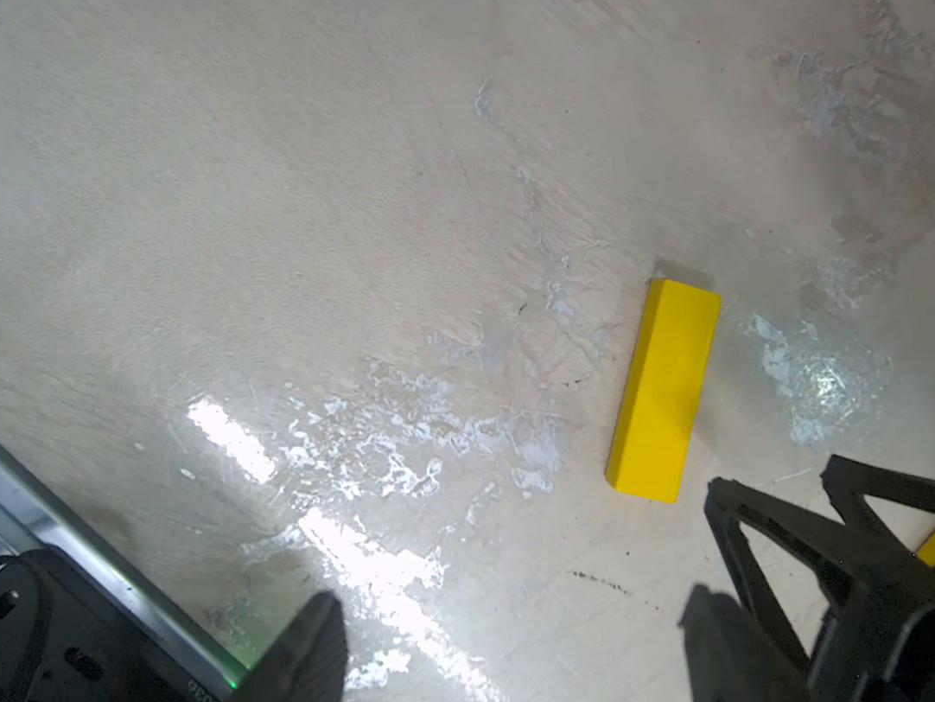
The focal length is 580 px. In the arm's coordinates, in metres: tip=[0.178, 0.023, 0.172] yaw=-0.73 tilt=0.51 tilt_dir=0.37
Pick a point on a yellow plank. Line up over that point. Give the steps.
Yellow plank: pixel (678, 321)
Spot straight below the gripper: (446, 415)
Offset right in the image ≈ 0.101 m
Offset up in the image ≈ 0.038 m
Image right, in the arm's axes = (cos(yaw), sin(yaw)) = (cos(-0.73), sin(-0.73)) = (0.745, -0.667)
Image up, in the arm's axes = (-sin(yaw), cos(yaw)) = (0.667, 0.745)
Move = offset right · image right + offset up · image up = 0.101 · (0.745, -0.667) + 0.038 · (0.667, 0.745) = (0.101, -0.039) m
Target = tip + move = (0.178, 0.023) + (0.101, -0.039) = (0.279, -0.016) m
Length of the move = √(0.101² + (-0.039)²) = 0.108 m
Lined up before moving (within 0.02 m)? 0.108 ≥ 0.02, so no
